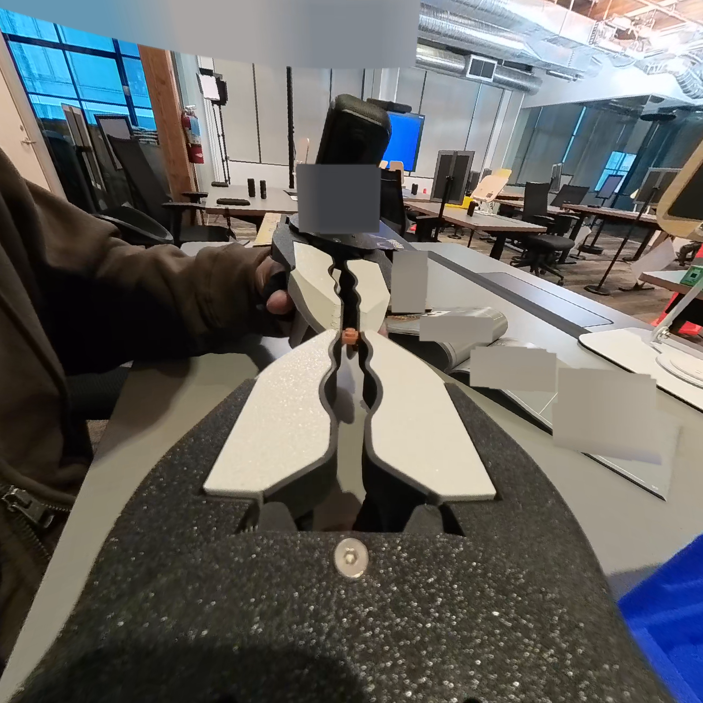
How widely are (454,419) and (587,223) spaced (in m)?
5.906

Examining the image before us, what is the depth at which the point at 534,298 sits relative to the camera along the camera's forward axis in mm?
563

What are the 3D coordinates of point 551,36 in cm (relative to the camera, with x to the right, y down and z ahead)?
(281.7, -443.0, 415.2)

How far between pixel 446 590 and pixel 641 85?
7.886m

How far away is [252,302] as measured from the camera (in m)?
0.291

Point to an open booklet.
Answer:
[462,348]

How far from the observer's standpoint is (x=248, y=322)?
1.003 ft

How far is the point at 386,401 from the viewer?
8.8 cm

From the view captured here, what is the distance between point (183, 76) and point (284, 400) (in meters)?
5.920

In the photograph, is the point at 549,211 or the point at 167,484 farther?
the point at 549,211

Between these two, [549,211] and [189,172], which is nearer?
[189,172]

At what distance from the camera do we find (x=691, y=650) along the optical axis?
14.7cm

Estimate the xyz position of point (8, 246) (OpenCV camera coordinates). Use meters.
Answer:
(-0.253, -0.077, 0.218)

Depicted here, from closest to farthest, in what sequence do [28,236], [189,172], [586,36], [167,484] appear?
1. [167,484]
2. [28,236]
3. [189,172]
4. [586,36]

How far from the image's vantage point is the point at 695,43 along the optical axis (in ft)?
12.928

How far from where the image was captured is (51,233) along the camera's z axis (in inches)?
9.89

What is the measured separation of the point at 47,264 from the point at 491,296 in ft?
1.974

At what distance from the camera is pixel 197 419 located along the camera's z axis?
24.7 centimetres
